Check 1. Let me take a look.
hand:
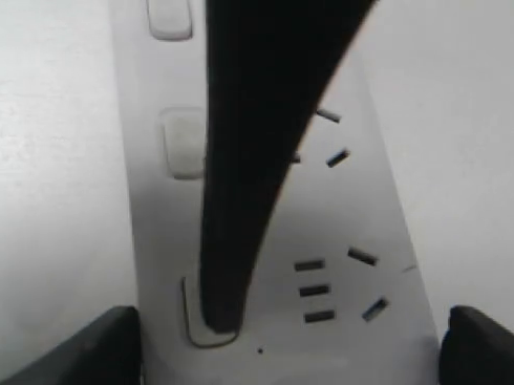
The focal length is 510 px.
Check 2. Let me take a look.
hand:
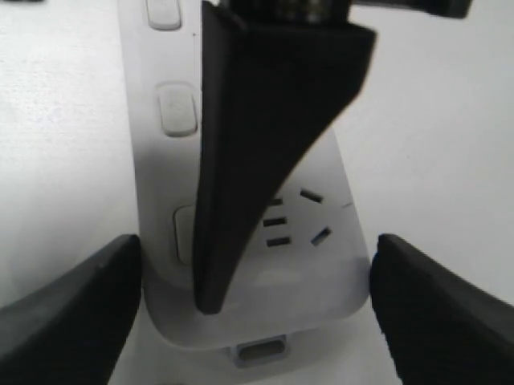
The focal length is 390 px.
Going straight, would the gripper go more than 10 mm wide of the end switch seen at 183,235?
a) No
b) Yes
b) Yes
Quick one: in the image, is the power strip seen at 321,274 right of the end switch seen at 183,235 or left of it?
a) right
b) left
a) right
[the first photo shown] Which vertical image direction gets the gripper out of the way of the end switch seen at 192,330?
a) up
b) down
b) down
